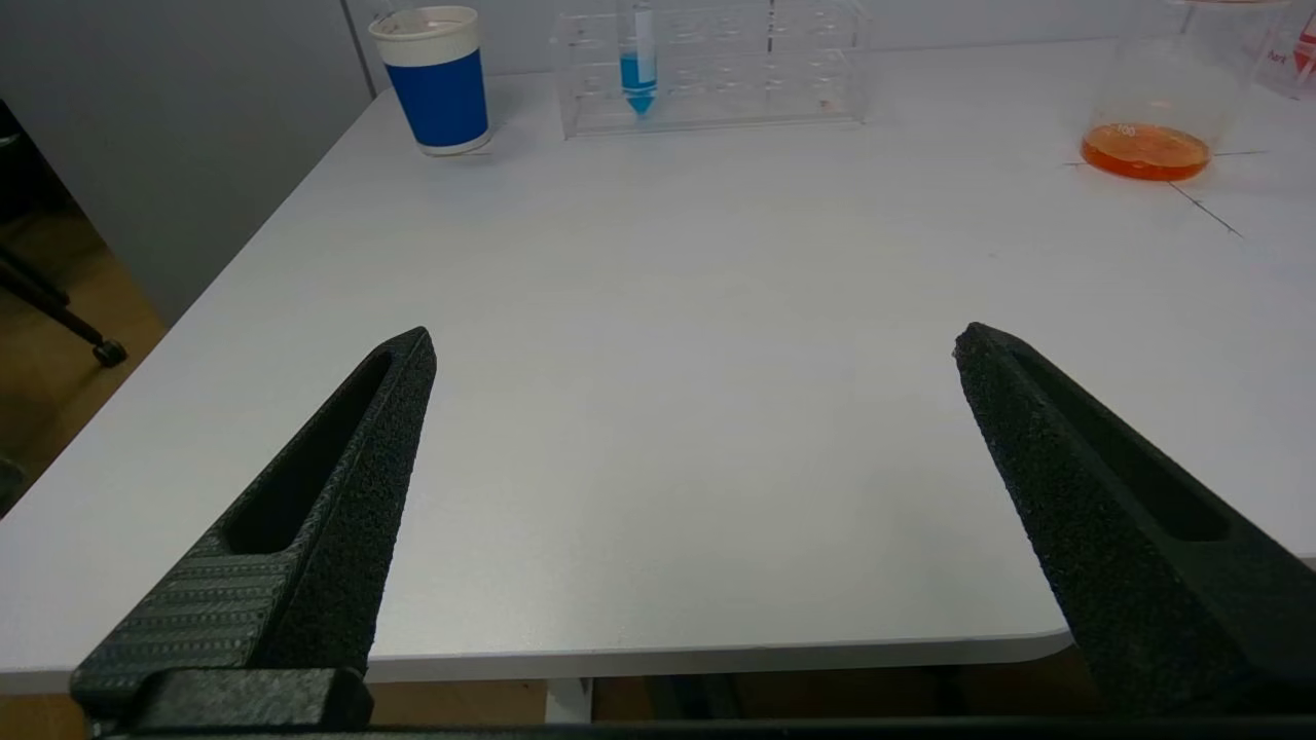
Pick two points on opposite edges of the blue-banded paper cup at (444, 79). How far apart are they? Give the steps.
True span ≈ 6.5 cm
Edge pixels: (394, 85), (483, 76)
Span in the image = √((483 - 394)² + (85 - 76)²) = 89 px
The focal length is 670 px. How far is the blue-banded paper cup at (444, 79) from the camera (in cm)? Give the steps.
Distance = focal length · true span / span in the image = 670 · 6.5 / 89 = 48.9 cm
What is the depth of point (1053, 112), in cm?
50.0
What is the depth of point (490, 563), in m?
0.240
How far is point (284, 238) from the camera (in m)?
0.436
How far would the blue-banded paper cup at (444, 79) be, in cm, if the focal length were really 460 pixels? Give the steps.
Distance = focal length · true span / span in the image = 460 · 6.5 / 89 = 33.6 cm
